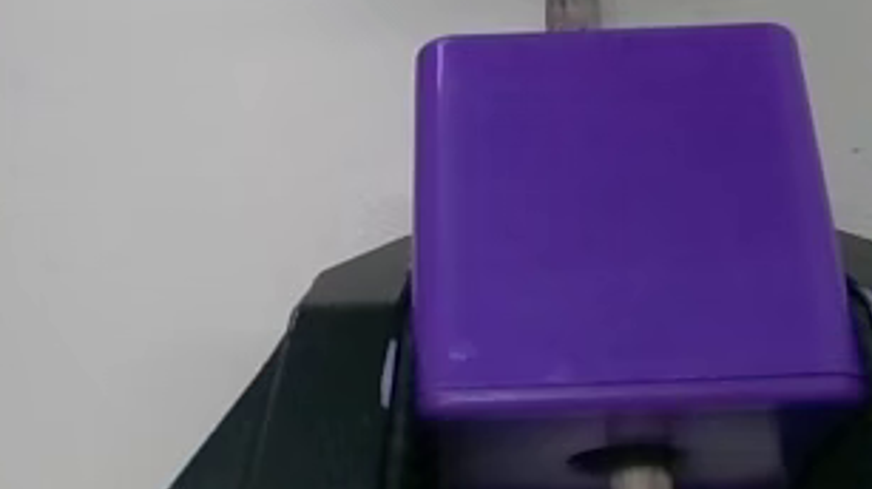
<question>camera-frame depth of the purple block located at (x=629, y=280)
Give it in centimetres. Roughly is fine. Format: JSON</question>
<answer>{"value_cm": 7}</answer>
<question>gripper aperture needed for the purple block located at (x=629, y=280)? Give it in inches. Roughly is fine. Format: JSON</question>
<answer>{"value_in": 1}</answer>
